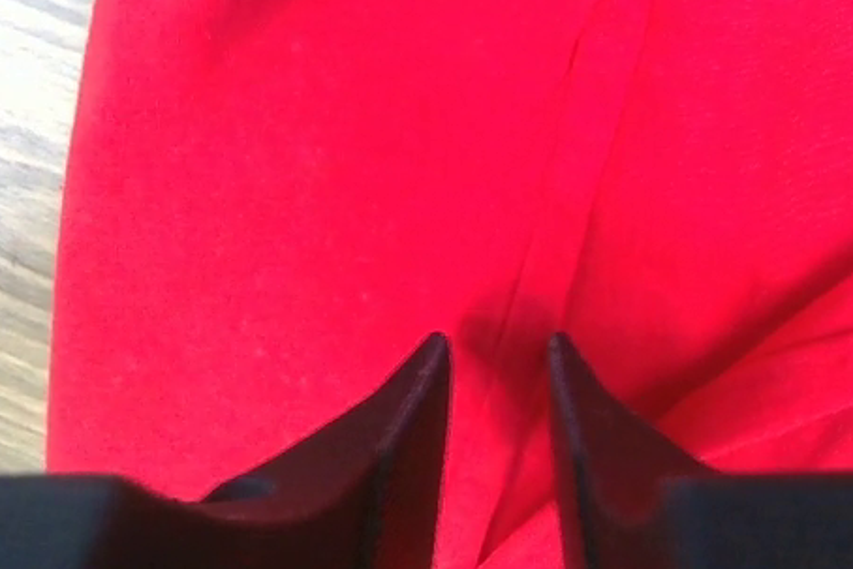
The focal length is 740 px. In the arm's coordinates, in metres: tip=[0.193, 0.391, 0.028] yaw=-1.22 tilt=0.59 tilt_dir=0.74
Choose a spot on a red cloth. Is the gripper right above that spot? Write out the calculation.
Red cloth: at (731, 91)
Going straight down, the gripper lands at: (507, 331)
Error right in the image ≈ 0.042 m
Error up in the image ≈ 0.052 m
Image right, in the arm's axes = (cos(yaw), sin(yaw)) = (cos(-1.22), sin(-1.22)) = (0.344, -0.939)
Image up, in the arm's axes = (-sin(yaw), cos(yaw)) = (0.939, 0.344)
Move = error right · image right + error up · image up = 0.042 · (0.344, -0.939) + 0.052 · (0.939, 0.344) = (0.063, -0.022) m
Target = tip + move = (0.193, 0.391) + (0.063, -0.022) = (0.256, 0.369) m
Length of the move = √(0.063² + (-0.022)²) = 0.067 m
Lined up (within 0.02 m)? 0.067 ≥ 0.02, so no
